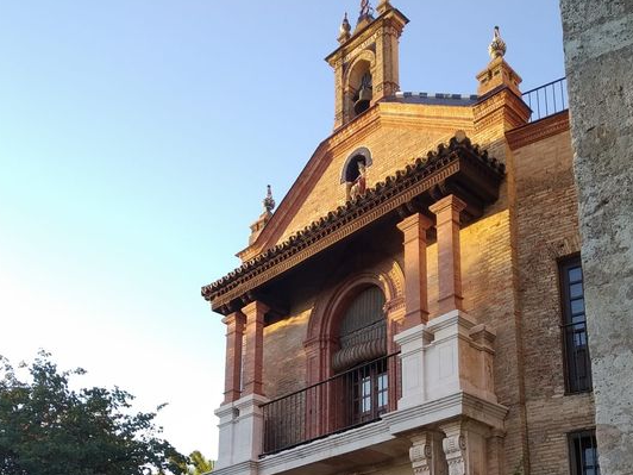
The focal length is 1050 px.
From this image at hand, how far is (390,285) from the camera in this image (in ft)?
50.8

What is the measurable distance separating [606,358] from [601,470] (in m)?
0.27

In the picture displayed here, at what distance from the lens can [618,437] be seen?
8.03ft

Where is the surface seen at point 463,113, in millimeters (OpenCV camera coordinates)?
(2166, -1823, 15415)

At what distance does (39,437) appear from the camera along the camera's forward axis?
1783 centimetres

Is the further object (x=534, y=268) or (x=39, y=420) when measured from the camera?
(x=39, y=420)

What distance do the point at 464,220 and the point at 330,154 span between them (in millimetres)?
4469

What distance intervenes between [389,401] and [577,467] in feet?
10.3

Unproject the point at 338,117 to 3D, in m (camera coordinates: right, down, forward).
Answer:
(0.39, -2.13, 18.62)

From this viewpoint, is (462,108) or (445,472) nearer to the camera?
(445,472)

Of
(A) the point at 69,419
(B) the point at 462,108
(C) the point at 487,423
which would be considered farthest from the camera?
(A) the point at 69,419

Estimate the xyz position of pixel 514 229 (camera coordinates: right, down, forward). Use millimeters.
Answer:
(2640, -111, 13905)

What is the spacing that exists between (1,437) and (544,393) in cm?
904

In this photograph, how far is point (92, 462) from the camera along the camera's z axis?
1755 cm

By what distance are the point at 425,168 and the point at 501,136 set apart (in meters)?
1.43

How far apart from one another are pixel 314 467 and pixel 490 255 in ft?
12.6

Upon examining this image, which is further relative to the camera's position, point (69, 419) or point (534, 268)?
point (69, 419)

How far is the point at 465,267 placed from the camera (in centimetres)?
1421

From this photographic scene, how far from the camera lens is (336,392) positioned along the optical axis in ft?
51.3

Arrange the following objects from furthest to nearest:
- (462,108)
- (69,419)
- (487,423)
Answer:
(69,419) → (462,108) → (487,423)

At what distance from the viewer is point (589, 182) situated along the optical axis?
2.71 meters

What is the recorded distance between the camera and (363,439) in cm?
1358

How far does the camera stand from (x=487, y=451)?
1271cm
